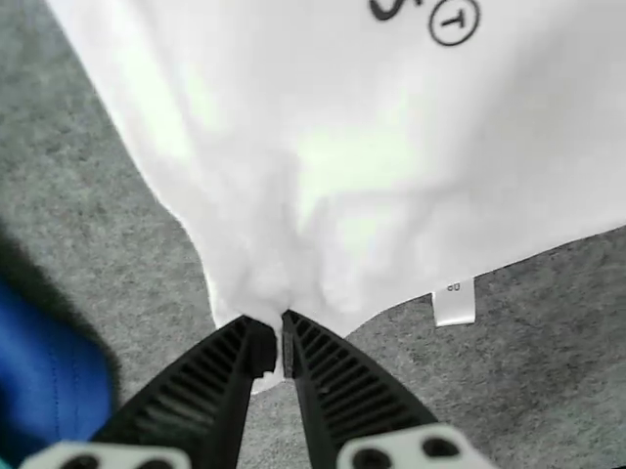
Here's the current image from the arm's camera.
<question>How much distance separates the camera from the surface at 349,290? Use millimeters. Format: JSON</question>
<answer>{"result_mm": 140}</answer>
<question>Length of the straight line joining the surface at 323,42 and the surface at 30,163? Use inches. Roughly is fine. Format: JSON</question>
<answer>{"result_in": 3}</answer>
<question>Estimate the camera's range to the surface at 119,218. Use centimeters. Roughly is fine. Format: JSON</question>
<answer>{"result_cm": 13}</answer>
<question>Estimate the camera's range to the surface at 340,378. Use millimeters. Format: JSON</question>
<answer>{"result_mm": 95}</answer>
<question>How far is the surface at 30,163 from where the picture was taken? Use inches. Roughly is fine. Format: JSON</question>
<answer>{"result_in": 5}</answer>
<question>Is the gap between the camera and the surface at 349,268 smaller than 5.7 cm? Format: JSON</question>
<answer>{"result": false}</answer>
